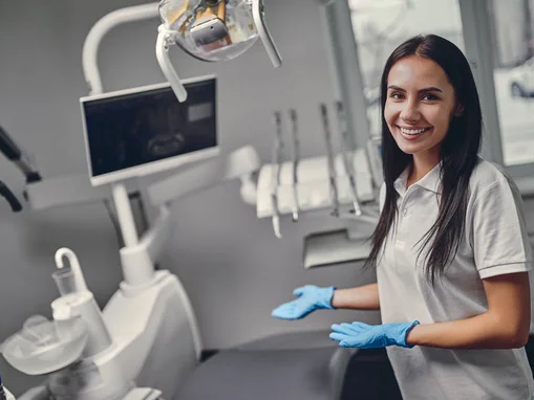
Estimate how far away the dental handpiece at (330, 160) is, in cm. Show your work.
Edge pixels: (323, 103), (336, 217)
Real size ~ 39.5 cm
Size in the image = sqrt((336 - 323)**2 + (217 - 103)**2) = 115 px
Focal length ~ 520 px
Depth = focal length * real size / size in the image = 520 * 39.5 / 115 = 178.6 cm
